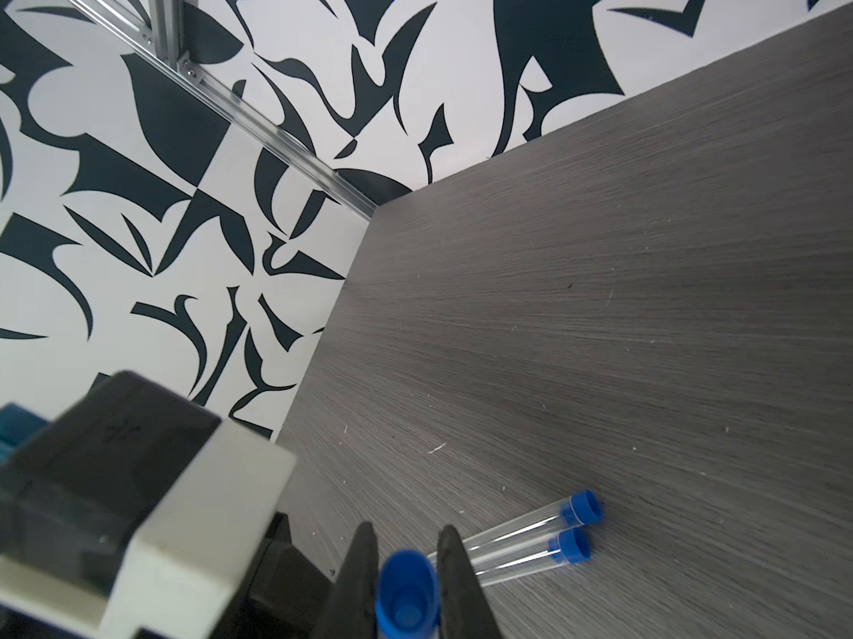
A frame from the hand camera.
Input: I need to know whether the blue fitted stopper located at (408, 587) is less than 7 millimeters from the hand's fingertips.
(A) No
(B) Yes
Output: A
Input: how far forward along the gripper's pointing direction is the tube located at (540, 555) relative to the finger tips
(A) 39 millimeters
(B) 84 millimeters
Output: B
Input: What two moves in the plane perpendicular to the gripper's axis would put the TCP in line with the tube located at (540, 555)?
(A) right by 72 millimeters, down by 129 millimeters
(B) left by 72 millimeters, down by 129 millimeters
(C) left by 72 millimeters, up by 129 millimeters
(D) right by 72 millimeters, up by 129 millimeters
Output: A
